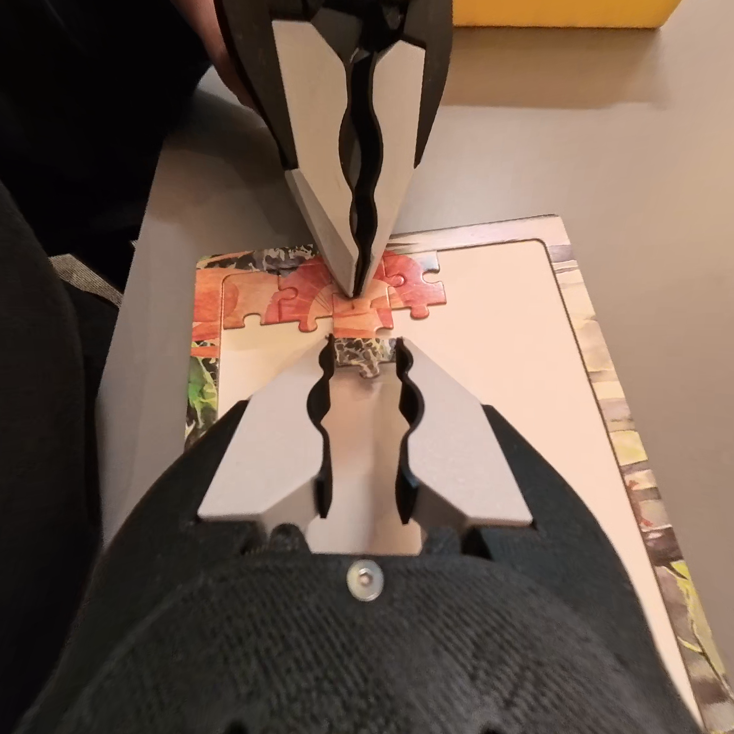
Operator: Going by depth from the camera, is the surface at (489, 153) the nearer one relative to the surface at (478, 41)? (Y/N)
Robot: Y.
Operator: camera to the surface at (569, 387) distance pls
I need it in inches. Tell me briefly.
Robot: 6.0 in, roughly.
Operator: How far does the camera sit from the surface at (372, 280)? I need it in inches. Tell me briefly.
Robot: The surface at (372, 280) sits about 7.0 in away.
Operator: Based on this photo, what's the distance between the surface at (281, 61) and the surface at (489, 153)? I need it in inches. Tell me briefly.
Robot: roughly 5.9 in
Operator: Range to the surface at (532, 85)? I need it in inches. Tell me briefly.
Robot: It's 8.5 in away.
Operator: Need depth of the surface at (28, 268) from the camera. I need it in inches. Tell me briefly.
Robot: 5.3 in.
